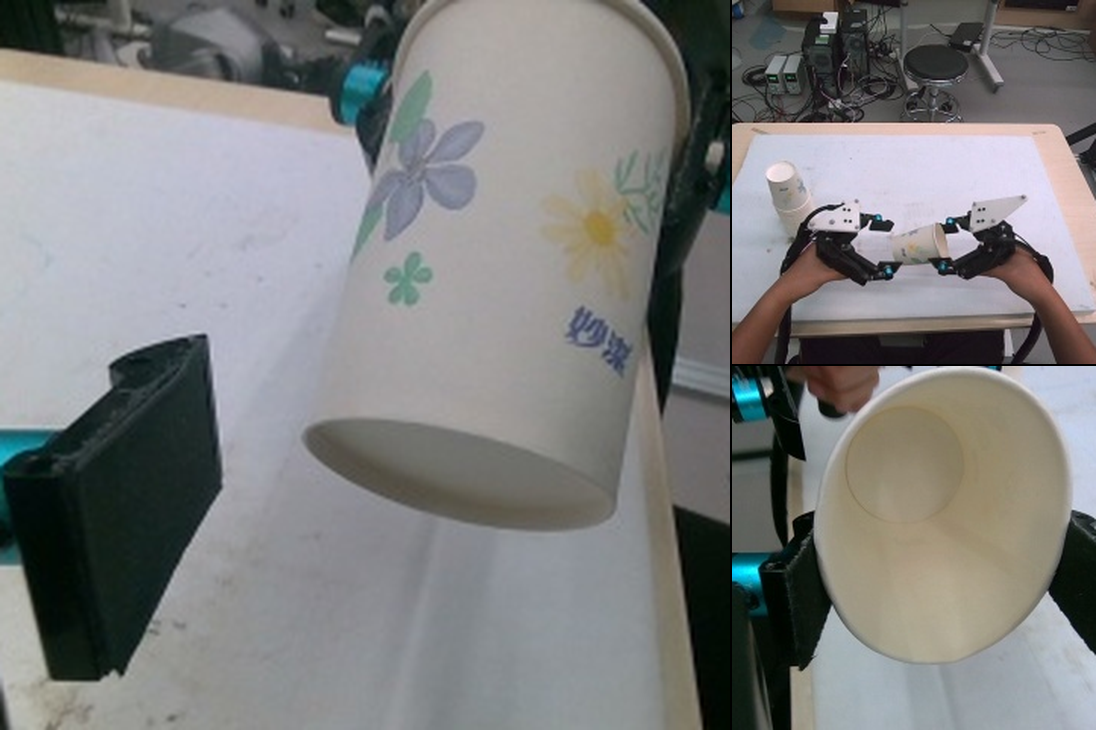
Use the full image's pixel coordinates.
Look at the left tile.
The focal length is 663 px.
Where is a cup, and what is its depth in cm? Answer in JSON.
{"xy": [488, 275], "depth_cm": 10.2}
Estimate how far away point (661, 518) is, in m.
0.257
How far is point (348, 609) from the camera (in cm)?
21.7
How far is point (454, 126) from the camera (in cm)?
11.2
